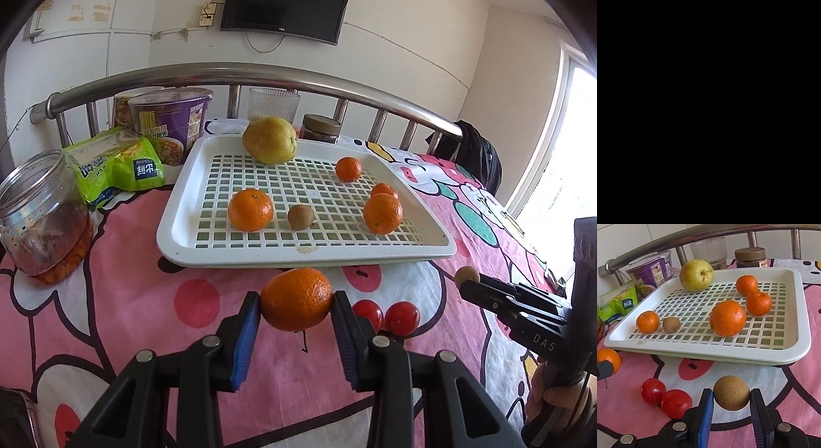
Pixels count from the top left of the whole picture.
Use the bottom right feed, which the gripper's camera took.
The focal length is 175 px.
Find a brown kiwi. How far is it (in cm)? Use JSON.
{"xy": [731, 393], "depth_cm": 11.5}
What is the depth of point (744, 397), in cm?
11.6
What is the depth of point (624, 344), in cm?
21.9
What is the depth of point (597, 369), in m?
0.145
